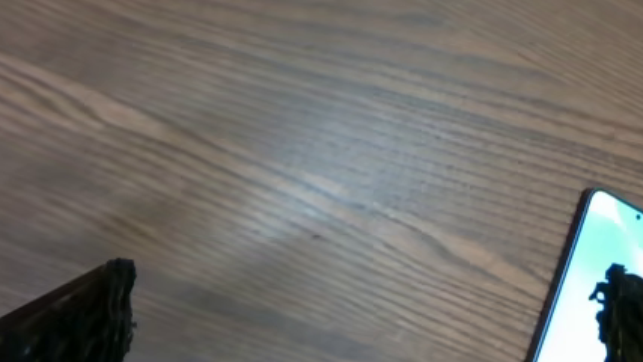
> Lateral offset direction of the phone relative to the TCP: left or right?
Relative to the end effector, the phone falls on the right.
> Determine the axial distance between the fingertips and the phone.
Depth-wise, along the approach, the phone lies in front of the fingers by 7in.
